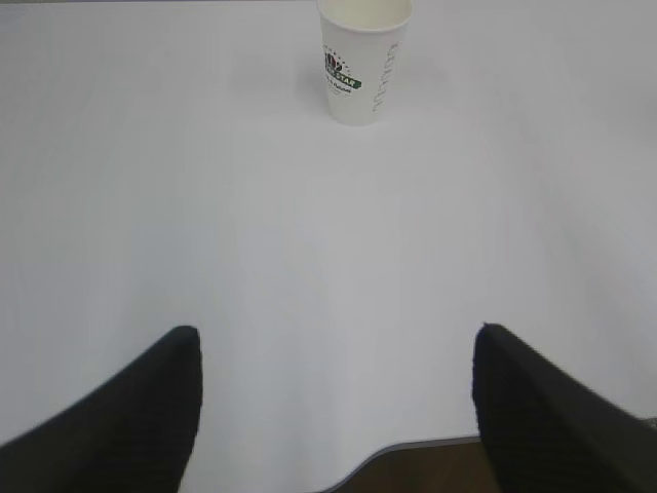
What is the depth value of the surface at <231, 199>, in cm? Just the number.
45
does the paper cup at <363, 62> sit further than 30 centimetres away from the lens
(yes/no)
yes
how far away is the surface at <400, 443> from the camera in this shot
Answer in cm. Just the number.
33
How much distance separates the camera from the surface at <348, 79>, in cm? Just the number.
48
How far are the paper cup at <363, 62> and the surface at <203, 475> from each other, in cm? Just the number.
35
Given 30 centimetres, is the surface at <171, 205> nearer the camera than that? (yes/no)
no
